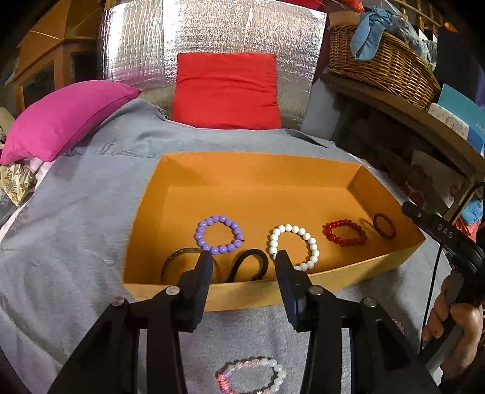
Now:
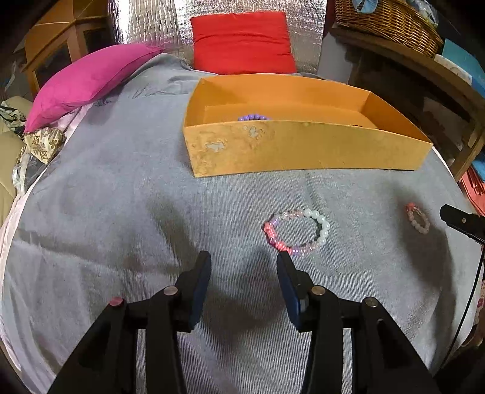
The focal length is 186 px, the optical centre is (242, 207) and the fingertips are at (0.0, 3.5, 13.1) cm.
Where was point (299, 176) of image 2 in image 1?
[261, 316]
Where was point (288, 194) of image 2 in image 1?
[246, 341]
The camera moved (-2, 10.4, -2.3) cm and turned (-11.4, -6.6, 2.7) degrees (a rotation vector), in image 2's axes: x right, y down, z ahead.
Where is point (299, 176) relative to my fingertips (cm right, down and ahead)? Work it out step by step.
Match in image 1: (261, 316)
Lens distortion: too large to triangulate
Depth ≈ 19.3 cm
Right of the camera ≈ 6.1 cm
Down from the camera ≈ -3.4 cm
From the fingertips = (right, down, depth) − fingertips = (6.1, -3.4, 19.3) − (0.0, 3.5, 13.1) = (6.1, -6.9, 6.2) cm
Between the fingers? no
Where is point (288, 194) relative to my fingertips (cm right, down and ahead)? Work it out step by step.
Match in image 1: (246, 341)
Lens distortion: too large to triangulate
Depth ≈ 18.0 cm
Right of the camera = (x − centre x) × depth / focal length = (288 − 242) × 18.0 / 186 = 4.5 cm
Down from the camera = (y − centre y) × depth / focal length = (194 − 207) × 18.0 / 186 = -1.3 cm
From the fingertips = (right, down, depth) − fingertips = (4.5, -1.3, 18.0) − (0.0, 3.5, 13.1) = (4.5, -4.8, 4.9) cm
Between the fingers? no
